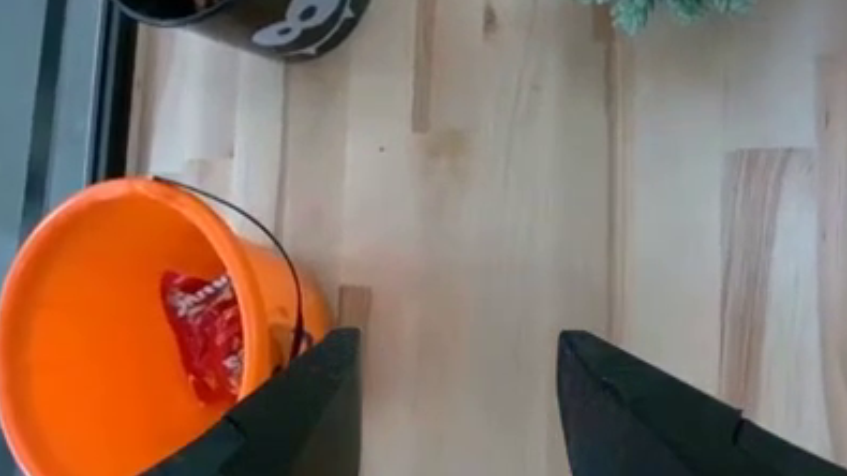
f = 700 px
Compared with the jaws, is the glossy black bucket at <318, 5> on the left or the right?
left
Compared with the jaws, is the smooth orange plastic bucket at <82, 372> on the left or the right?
left
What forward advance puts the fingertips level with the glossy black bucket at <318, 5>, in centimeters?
32.8
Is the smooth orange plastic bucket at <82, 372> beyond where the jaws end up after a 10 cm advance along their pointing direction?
yes
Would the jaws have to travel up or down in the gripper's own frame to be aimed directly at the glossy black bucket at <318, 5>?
up
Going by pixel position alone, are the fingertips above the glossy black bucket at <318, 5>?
no
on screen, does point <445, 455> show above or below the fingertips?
below
